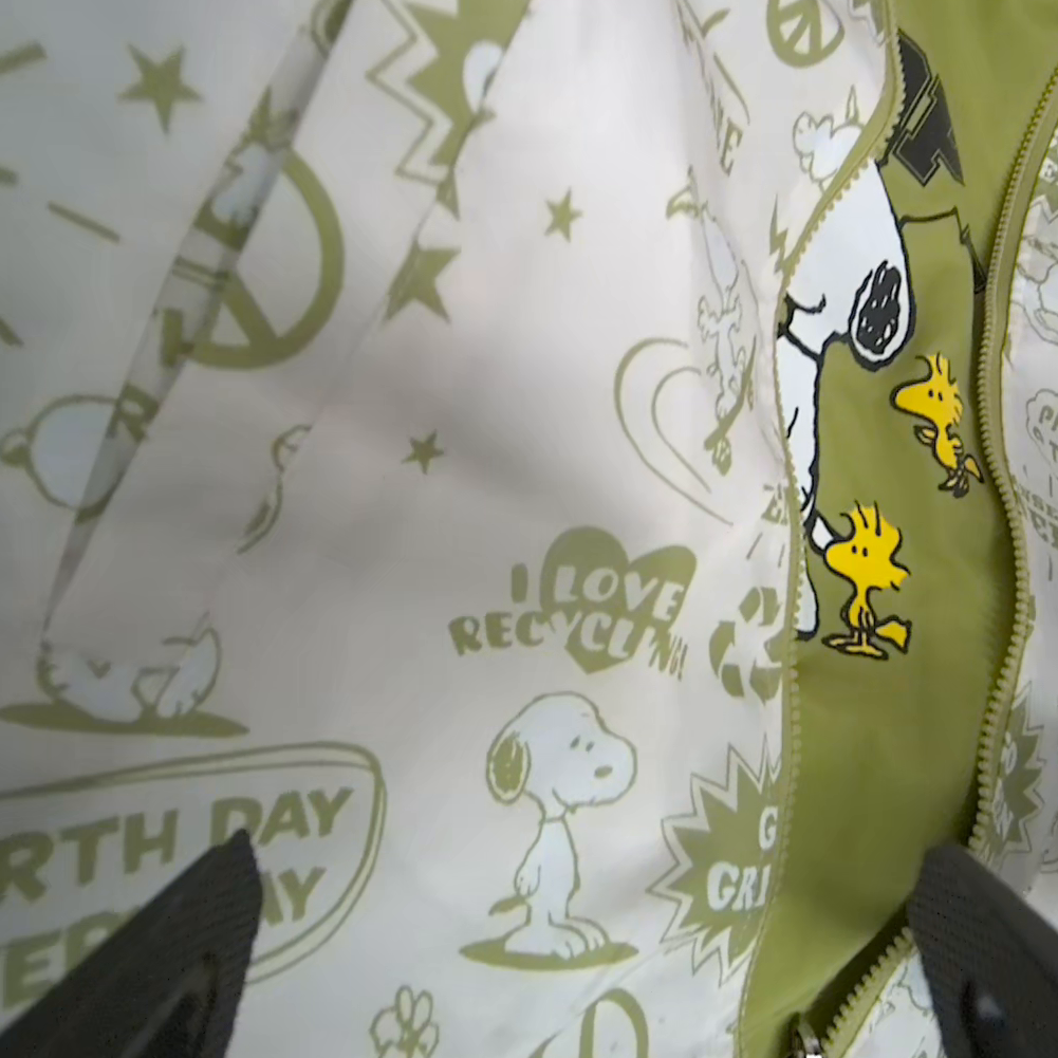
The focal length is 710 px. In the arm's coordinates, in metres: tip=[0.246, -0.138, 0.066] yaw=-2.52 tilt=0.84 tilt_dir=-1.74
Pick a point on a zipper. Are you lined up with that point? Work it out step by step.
Zipper: at (845, 1028)
Going straight down, the gripper lands at: (405, 786)
Offset right in the picture ≈ 0.134 m
Offset up in the picture ≈ -0.088 m
Picture right, in the arm's axes = (cos(yaw), sin(yaw)) = (cos(-2.52), sin(-2.52)) = (-0.813, -0.582)
Picture up, in the arm's axes = (-sin(yaw), cos(yaw)) = (0.582, -0.813)
Move = offset right × picture right + offset up × picture up = 0.134 × (-0.813, -0.582) + (-0.088) × (0.582, -0.813) = (-0.160, -0.006) m
New position = tip + move = (0.246, -0.138) + (-0.160, -0.006) = (0.086, -0.144) m
Length of the move = √((-0.160)² + (-0.006)²) = 0.160 m
Lined up (within 0.02 m)? 0.160 ≥ 0.02, so no
